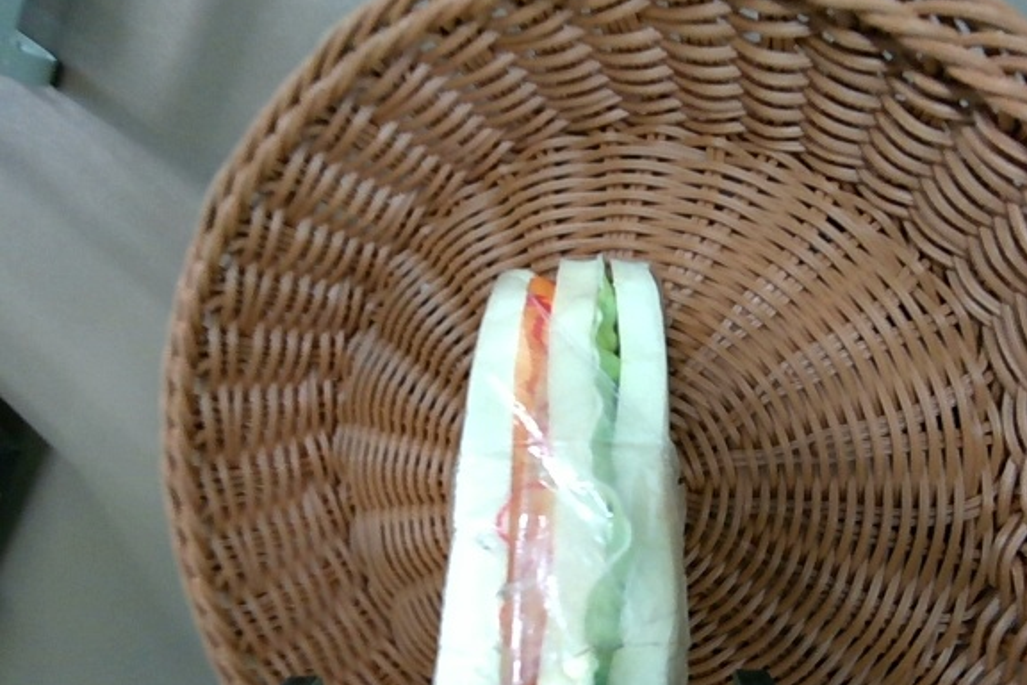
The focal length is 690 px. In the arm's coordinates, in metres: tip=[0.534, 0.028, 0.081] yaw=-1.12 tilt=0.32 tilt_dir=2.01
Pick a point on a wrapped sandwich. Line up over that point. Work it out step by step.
Wrapped sandwich: at (562, 580)
Going straight down, the gripper lands at: (524, 651)
Error right in the picture ≈ 0.015 m
Error up in the picture ≈ 0.024 m
Picture right, in the arm's axes = (cos(yaw), sin(yaw)) = (cos(-1.12), sin(-1.12)) = (0.436, -0.900)
Picture up, in the arm's axes = (-sin(yaw), cos(yaw)) = (0.900, 0.436)
Move = error right · picture right + error up · picture up = 0.015 · (0.436, -0.900) + 0.024 · (0.900, 0.436) = (0.028, -0.003) m
Goal = tip + move = (0.534, 0.028) + (0.028, -0.003) = (0.562, 0.025) m
Distance to move = √(0.028² + (-0.003)²) = 0.028 m
Lined up before moving (within 0.02 m)? 0.028 ≥ 0.02, so no
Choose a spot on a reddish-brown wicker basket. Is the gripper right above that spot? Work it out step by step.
Reddish-brown wicker basket: at (856, 348)
Going straight down, the gripper lands at: (524, 651)
Error right in the picture ≈ 0.075 m
Error up in the picture ≈ 0.068 m
Picture right, in the arm's axes = (cos(yaw), sin(yaw)) = (cos(-1.12), sin(-1.12)) = (0.436, -0.900)
Picture up, in the arm's axes = (-sin(yaw), cos(yaw)) = (0.900, 0.436)
Move = error right · picture right + error up · picture up = 0.075 · (0.436, -0.900) + 0.068 · (0.900, 0.436) = (0.094, -0.038) m
Goal = tip + move = (0.534, 0.028) + (0.094, -0.038) = (0.628, -0.010) m
Distance to move = √(0.094² + (-0.038)²) = 0.101 m
Lined up (within 0.02 m)? 0.101 ≥ 0.02, so no
